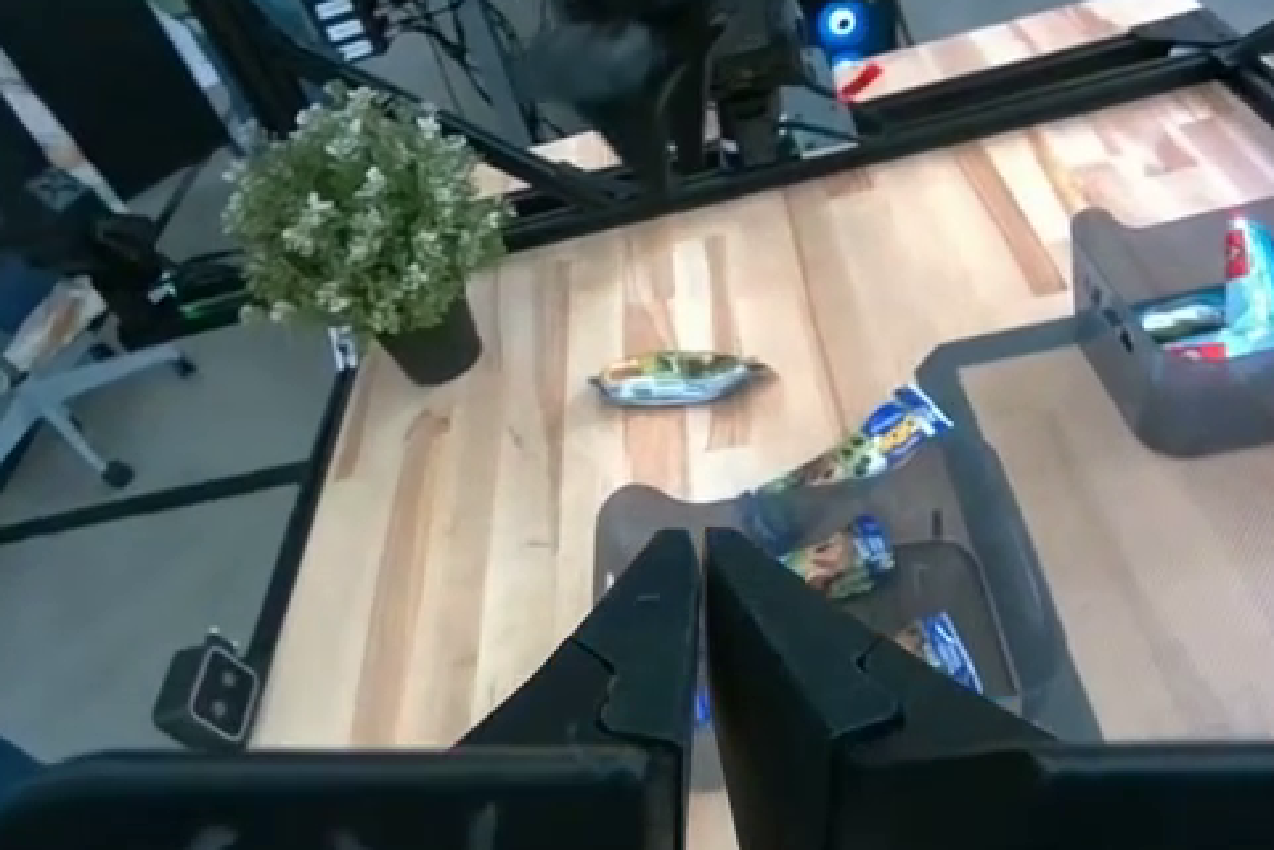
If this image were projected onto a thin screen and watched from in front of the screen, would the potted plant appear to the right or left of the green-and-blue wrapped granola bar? left
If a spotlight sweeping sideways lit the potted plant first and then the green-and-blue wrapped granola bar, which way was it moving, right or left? right
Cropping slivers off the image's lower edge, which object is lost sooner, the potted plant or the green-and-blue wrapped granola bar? the green-and-blue wrapped granola bar
